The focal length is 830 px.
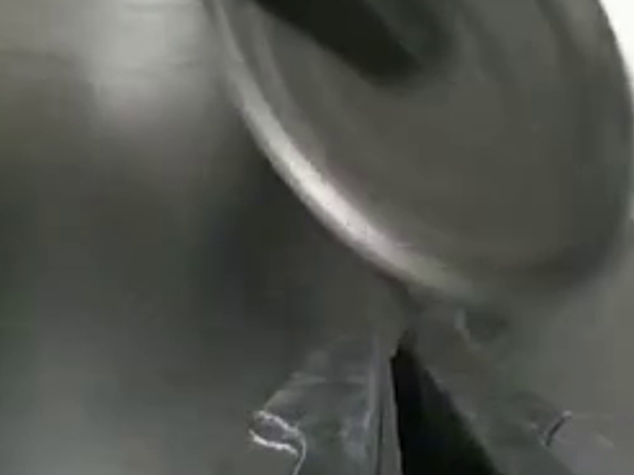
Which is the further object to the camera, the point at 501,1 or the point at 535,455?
the point at 501,1

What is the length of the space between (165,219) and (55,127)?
3.2cm

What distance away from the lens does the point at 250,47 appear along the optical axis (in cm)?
12.9

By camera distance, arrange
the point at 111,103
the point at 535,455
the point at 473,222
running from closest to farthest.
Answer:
the point at 535,455, the point at 473,222, the point at 111,103

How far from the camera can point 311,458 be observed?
0.068 m

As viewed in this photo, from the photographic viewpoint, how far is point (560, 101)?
0.349 ft

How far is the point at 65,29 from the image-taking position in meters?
0.186

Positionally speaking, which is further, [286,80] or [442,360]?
[286,80]

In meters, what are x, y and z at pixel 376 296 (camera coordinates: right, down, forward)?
(0.011, 0.011, 0.157)

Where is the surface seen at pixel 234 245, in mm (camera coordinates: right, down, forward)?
(-16, 1, 159)

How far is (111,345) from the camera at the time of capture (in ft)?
0.471

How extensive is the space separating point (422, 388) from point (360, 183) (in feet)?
0.169

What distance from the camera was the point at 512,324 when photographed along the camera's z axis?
159 millimetres

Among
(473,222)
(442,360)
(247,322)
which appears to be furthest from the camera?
(247,322)

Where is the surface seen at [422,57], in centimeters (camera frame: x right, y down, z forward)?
(1.4, -2.4, 11.2)

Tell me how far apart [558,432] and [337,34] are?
0.212 feet

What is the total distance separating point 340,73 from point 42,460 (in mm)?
75

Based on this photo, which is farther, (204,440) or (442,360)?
(204,440)

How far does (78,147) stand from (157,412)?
59 millimetres

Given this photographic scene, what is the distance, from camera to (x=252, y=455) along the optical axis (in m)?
0.068

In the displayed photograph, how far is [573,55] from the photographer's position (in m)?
0.102

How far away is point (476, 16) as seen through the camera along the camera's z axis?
0.106 metres
